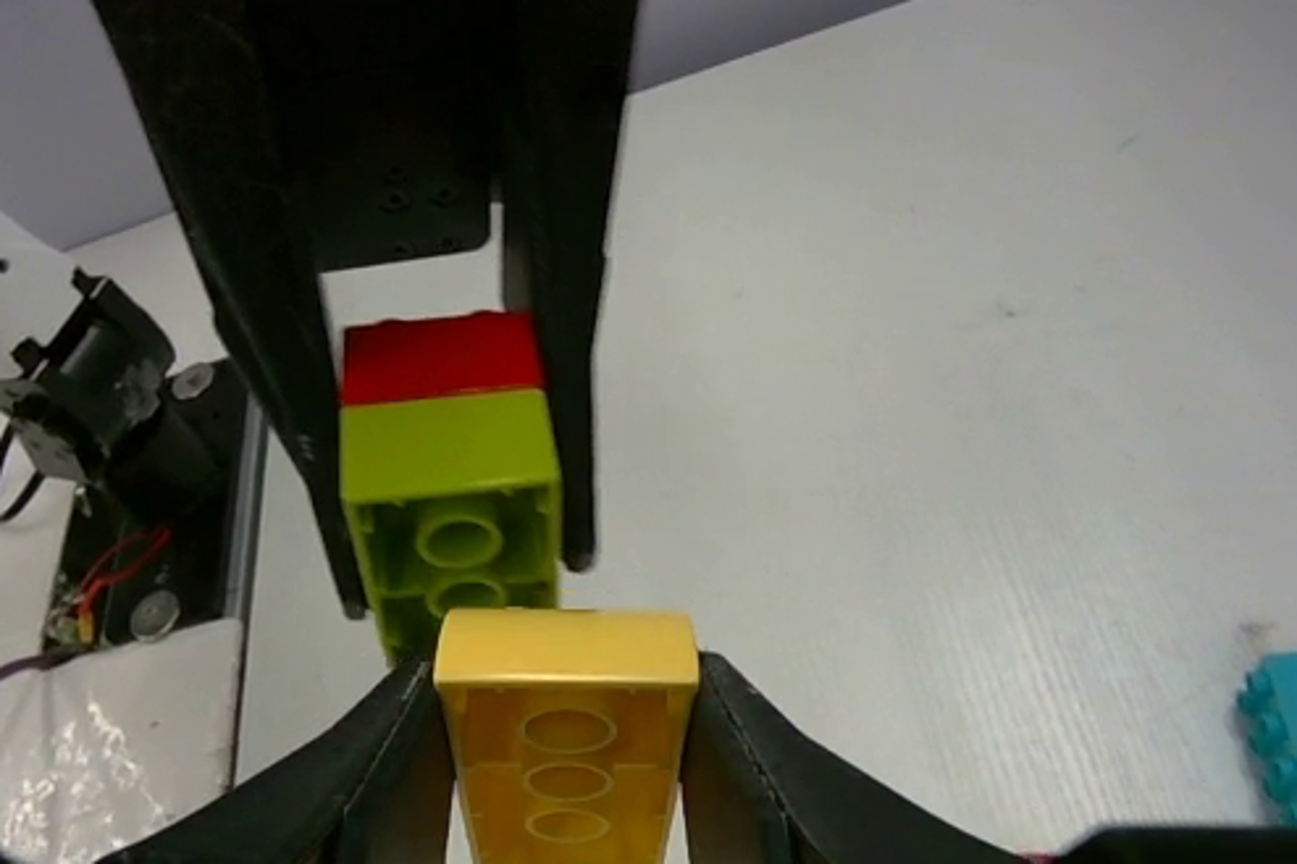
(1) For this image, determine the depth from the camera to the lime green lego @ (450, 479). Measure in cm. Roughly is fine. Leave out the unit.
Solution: 15
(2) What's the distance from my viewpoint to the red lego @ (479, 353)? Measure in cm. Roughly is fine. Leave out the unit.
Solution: 17
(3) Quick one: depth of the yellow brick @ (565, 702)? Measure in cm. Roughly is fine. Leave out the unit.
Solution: 13
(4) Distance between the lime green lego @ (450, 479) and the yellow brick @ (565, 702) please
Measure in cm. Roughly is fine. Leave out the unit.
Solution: 4
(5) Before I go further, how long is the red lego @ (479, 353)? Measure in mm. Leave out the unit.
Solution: 31
